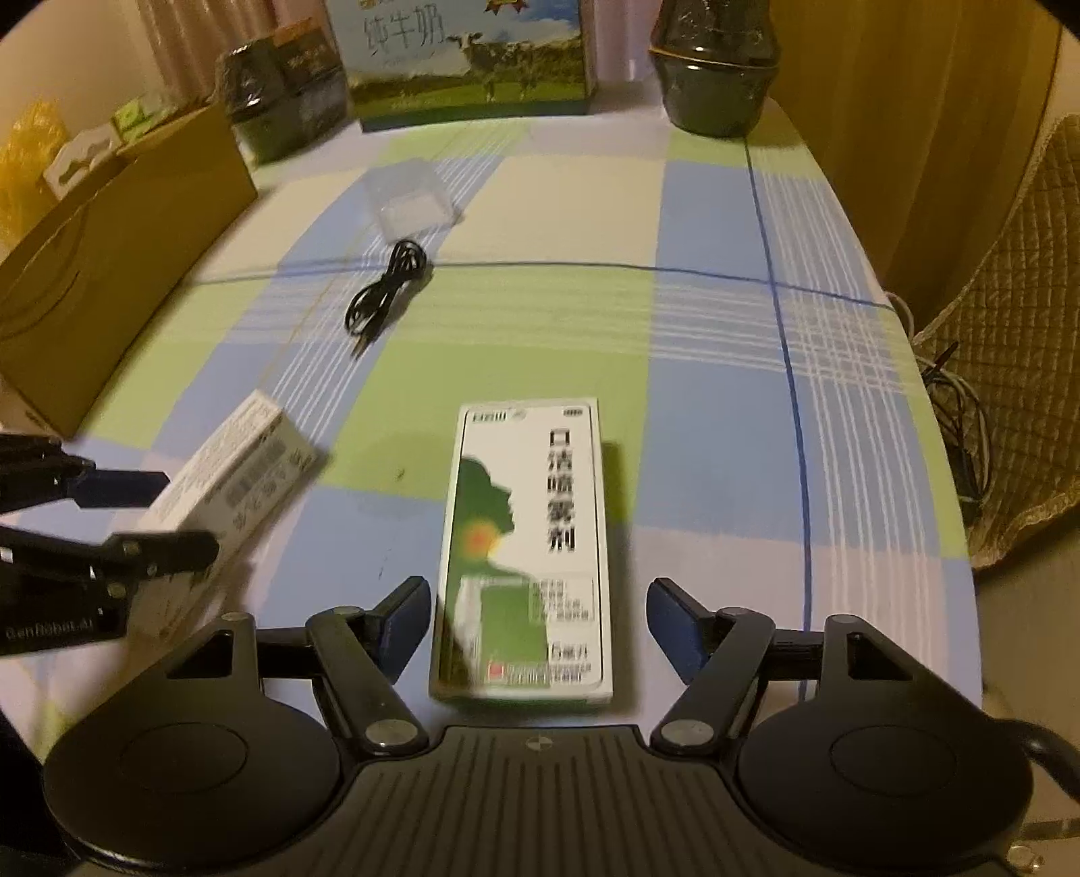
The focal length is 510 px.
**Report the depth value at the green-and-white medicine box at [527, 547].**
14.9 centimeters

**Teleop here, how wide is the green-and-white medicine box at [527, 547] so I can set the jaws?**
5.2 centimeters

